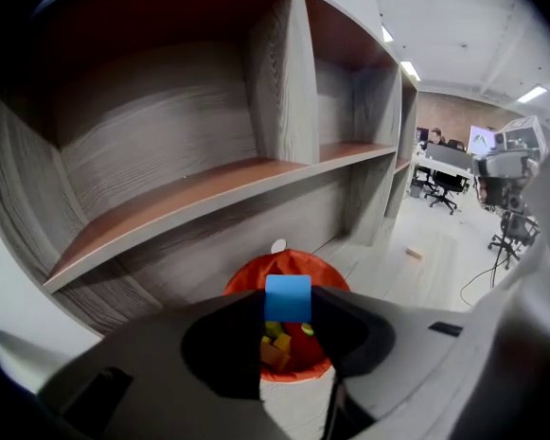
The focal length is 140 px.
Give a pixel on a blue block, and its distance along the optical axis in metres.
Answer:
(289, 295), 0.096 metres

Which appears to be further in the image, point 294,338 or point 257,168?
point 294,338

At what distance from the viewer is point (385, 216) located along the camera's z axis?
577 millimetres

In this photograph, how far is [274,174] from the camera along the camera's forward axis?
0.13m

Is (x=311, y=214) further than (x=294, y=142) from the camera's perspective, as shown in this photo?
Yes

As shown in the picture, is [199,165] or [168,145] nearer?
[168,145]

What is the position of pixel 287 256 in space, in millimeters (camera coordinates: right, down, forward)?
(20, 61, 231)

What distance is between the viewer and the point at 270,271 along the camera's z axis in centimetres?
23.0

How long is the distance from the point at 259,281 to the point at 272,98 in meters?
0.27

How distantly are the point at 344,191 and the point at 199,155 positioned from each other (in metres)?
0.42

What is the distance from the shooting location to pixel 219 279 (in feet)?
0.99

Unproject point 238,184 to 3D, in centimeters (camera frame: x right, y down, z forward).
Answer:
(-3.2, -3.1, 11.9)

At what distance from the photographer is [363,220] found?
0.45 m

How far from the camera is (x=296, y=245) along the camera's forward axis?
41.0cm

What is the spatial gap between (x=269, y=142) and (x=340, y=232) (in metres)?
0.46

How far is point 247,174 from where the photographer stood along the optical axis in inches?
5.52

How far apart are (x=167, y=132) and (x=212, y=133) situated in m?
0.07

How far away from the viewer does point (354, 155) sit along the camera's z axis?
0.17 m

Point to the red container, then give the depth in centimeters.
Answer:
[244, 276], 22.0 centimeters
